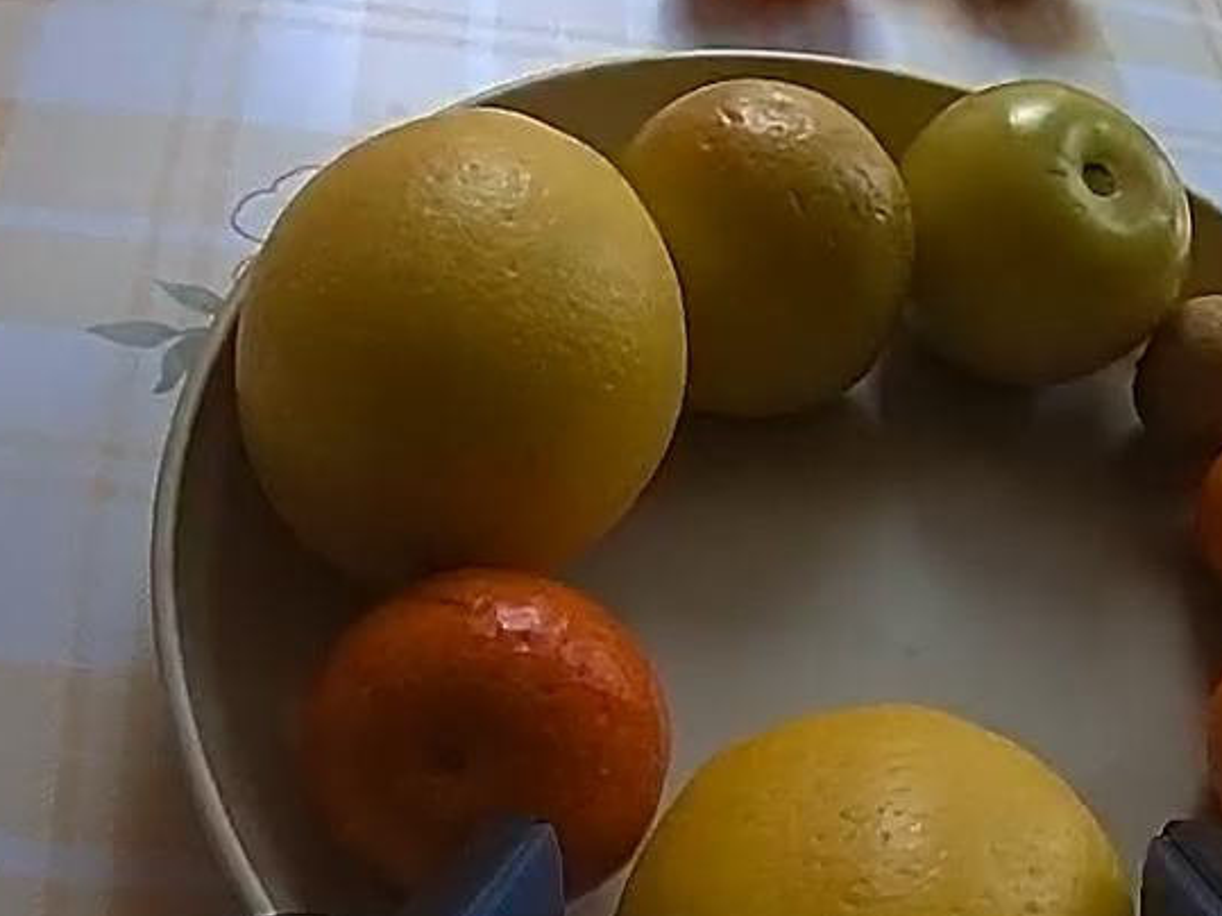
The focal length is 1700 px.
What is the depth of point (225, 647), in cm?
18.4
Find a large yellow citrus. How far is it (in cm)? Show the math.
Position in the image: (465, 316)
Edges: (234, 358), (682, 327)
Size in pixels = sqrt((682 - 234)^2 + (358 - 327)^2) = 449 px
Real size: about 5.2 cm
Distance from the camera = focal length * real size / size in pixels = 1700 * 5.2 / 449 = 19.7 cm
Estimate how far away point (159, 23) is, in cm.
27.1
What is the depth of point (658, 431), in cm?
20.0
